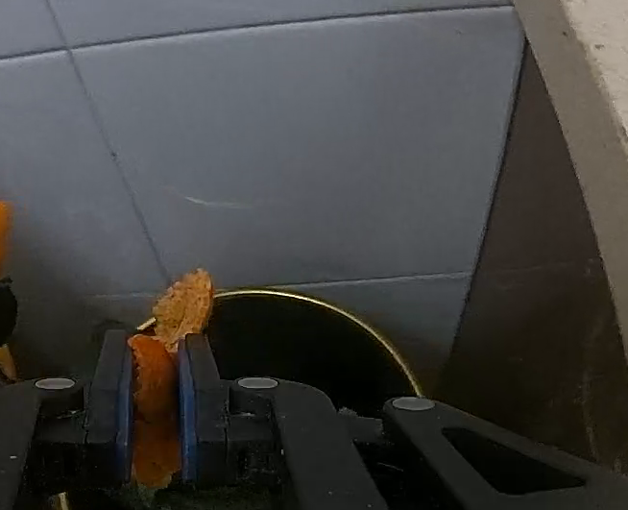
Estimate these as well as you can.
3D distance between the surface at (440, 128) and the surface at (21, 490): 352 millimeters
the surface at (451, 296) range from camera: 553 millimeters
front-most of the surface at (440, 128), the surface at (26, 42): the surface at (26, 42)
the surface at (16, 165) camera depth: 403 millimeters
the surface at (491, 242) depth: 456 millimeters
